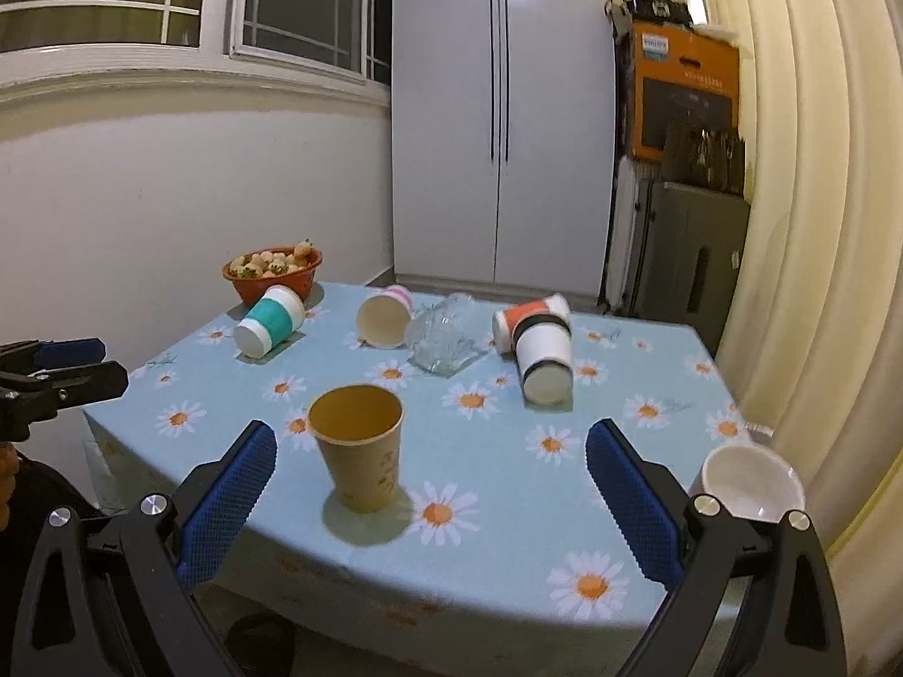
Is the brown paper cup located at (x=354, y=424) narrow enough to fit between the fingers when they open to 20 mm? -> No
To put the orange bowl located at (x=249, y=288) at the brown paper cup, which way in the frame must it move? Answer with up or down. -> down
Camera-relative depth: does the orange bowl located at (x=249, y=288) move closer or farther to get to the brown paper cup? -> closer
